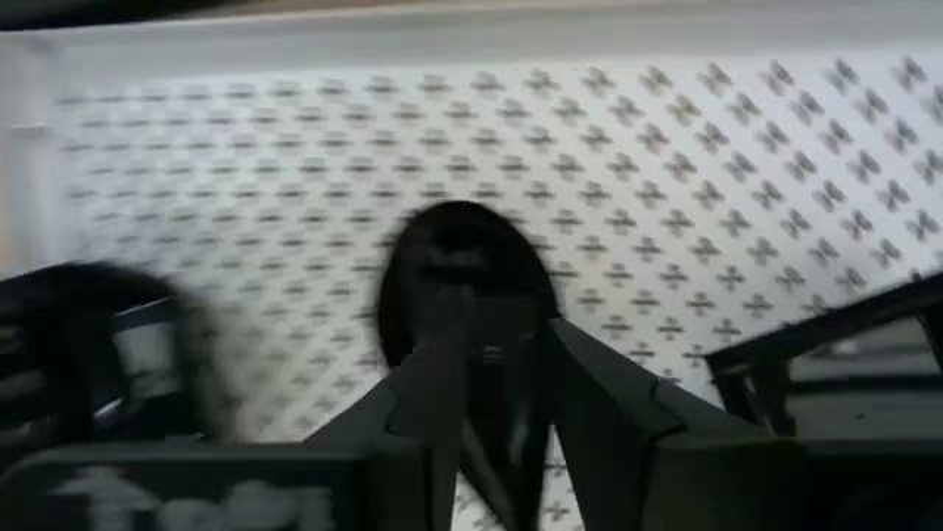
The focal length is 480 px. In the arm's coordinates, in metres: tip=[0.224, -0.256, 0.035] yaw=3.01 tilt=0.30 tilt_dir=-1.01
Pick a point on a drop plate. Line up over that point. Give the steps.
Drop plate: at (464, 273)
Spot straight below the gripper: (524, 321)
Gap right in the image ≈ -0.017 m
Gap up in the image ≈ 0.012 m
Image right, in the arm's axes = (cos(yaw), sin(yaw)) = (cos(3.01), sin(3.01)) = (-0.991, 0.131)
Image up, in the arm's axes = (-sin(yaw), cos(yaw)) = (-0.131, -0.991)
Move = gap right × image right + gap up × image up = -0.017 × (-0.991, 0.131) + 0.012 × (-0.131, -0.991) = (0.015, -0.014) m
New position = tip + move = (0.224, -0.256) + (0.015, -0.014) = (0.239, -0.270) m
Length of the move = √(0.015² + (-0.014)²) = 0.021 m
Lined up before moving (within 0.02 m)? 0.021 ≥ 0.02, so no
